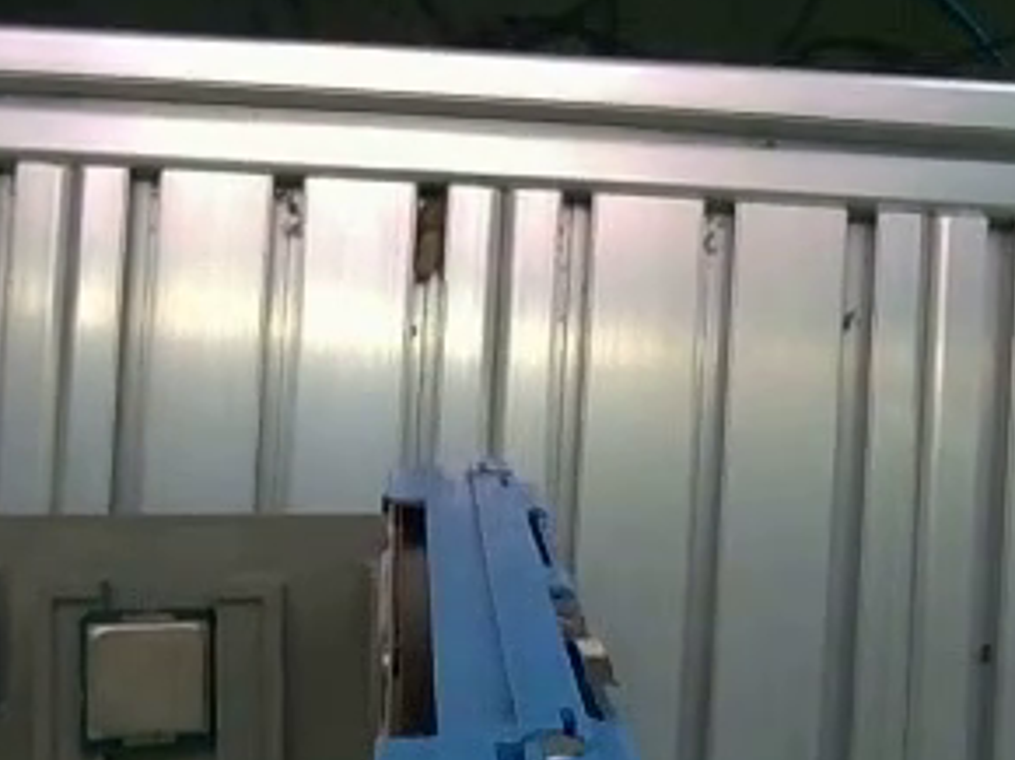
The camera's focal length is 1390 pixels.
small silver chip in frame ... Yes.
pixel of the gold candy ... Not found.
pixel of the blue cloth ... Not in view.
